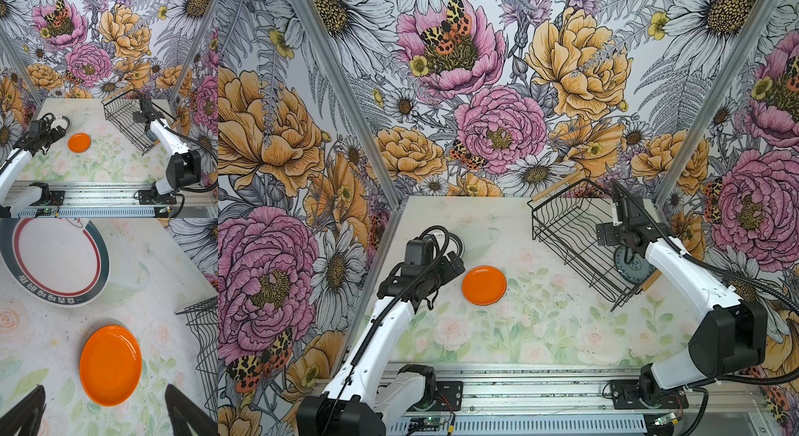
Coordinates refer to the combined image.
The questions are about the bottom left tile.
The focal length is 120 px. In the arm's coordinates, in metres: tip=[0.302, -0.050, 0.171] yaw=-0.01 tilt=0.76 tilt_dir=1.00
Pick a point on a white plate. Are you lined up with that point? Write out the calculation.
White plate: pixel (53, 259)
Going straight down, the gripper lands at: (66, 363)
Error right in the picture ≈ -0.037 m
Error up in the picture ≈ 0.172 m
Picture right, in the arm's axes = (cos(yaw), sin(yaw)) = (cos(-0.01), sin(-0.01)) = (1.000, -0.010)
Picture up, in the arm's axes = (-sin(yaw), cos(yaw)) = (0.010, 1.000)
Move = error right * picture right + error up * picture up = -0.037 * (1.000, -0.010) + 0.172 * (0.010, 1.000) = (-0.035, 0.172) m
Target = tip + move = (0.302, -0.050) + (-0.035, 0.172) = (0.267, 0.122) m
Length of the move = sqrt((-0.035)^2 + 0.172^2) = 0.176 m
Lined up (within 0.02 m)? 0.176 >= 0.02, so no
